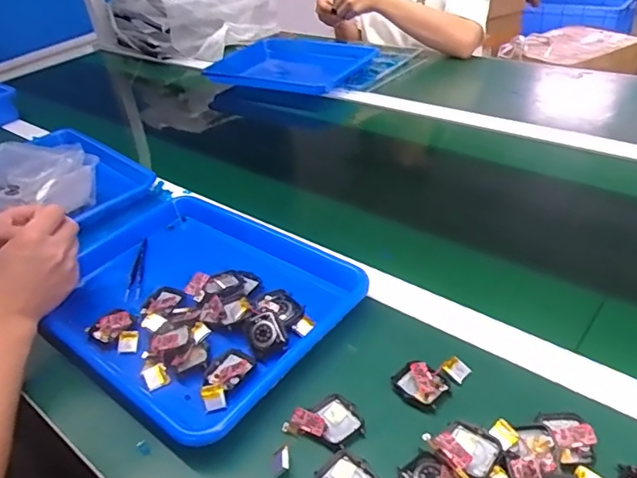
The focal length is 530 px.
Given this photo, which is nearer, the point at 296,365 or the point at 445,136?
the point at 296,365

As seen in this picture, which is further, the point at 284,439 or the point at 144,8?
the point at 144,8

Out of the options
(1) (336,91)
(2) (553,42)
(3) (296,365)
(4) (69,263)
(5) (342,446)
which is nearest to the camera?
(5) (342,446)

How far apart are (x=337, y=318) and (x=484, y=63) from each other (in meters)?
0.88

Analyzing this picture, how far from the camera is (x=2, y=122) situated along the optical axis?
1114 millimetres

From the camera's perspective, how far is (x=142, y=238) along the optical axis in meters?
0.68

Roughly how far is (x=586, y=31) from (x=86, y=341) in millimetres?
2552

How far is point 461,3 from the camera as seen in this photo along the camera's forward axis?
115.7 cm

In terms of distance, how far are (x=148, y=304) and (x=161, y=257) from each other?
11.2cm

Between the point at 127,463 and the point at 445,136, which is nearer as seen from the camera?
the point at 127,463

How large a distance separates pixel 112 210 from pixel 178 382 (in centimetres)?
34.7

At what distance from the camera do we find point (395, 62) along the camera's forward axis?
113.1cm

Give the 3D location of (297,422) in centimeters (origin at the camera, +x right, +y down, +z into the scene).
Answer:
(-1.8, 15.4, 44.8)

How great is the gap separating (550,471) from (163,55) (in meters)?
1.23

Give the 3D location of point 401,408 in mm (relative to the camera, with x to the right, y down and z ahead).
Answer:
(71, 145, 455)

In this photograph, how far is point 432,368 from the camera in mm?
478

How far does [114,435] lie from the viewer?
46.5 centimetres

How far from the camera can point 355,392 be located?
468 mm

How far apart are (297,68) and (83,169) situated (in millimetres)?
697

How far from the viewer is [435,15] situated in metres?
1.10

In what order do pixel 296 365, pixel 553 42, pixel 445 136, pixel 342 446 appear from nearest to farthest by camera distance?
pixel 342 446 < pixel 296 365 < pixel 445 136 < pixel 553 42

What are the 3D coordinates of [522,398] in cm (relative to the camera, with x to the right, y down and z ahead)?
(17.5, 13.8, 45.7)

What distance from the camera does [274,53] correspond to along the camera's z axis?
1251mm
